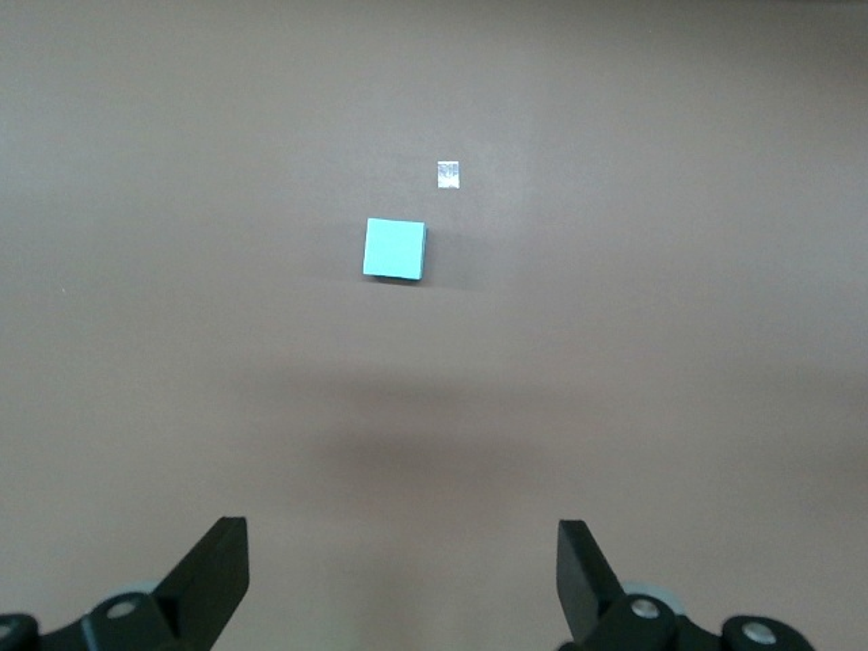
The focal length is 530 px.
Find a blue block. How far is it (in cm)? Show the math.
Pixel: (393, 243)
Endpoints: (365, 246), (423, 251)
Apparent size = sqrt((423 - 365)^2 + (251 - 246)^2) = 58 px
Real size: about 6.2 cm
Distance from the camera = focal length * real size / apparent size = 530 * 6.2 / 58 = 56.7 cm
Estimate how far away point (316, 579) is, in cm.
67.0
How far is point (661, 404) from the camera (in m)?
0.63
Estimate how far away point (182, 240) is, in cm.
61.2
